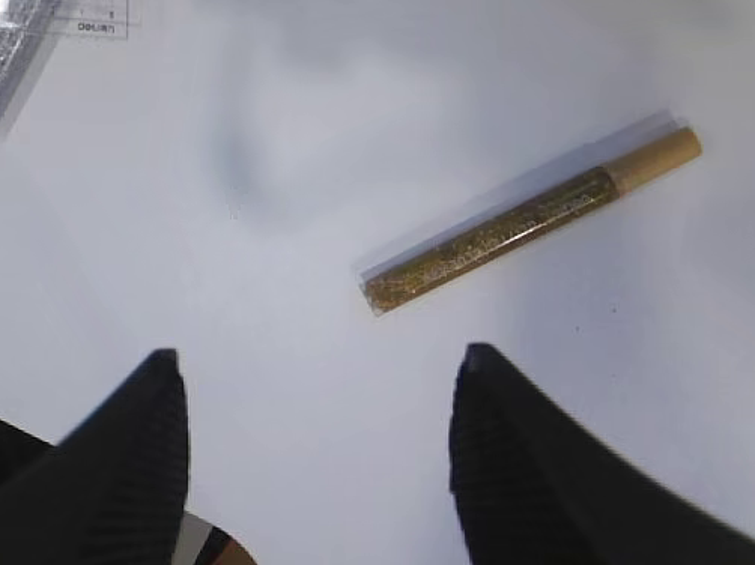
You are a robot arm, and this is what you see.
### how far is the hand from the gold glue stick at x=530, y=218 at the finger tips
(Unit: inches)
It measures 6.5 in.

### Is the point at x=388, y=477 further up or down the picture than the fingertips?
The point at x=388, y=477 is further down in the picture.

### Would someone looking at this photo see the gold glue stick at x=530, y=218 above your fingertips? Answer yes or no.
Yes.

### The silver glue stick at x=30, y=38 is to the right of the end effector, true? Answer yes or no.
No.

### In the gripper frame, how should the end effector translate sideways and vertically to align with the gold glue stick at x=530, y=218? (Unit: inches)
The gripper should go 3.2 in right and 1.6 in down.

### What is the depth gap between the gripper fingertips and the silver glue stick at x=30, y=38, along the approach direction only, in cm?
I'd say 16.8 cm.

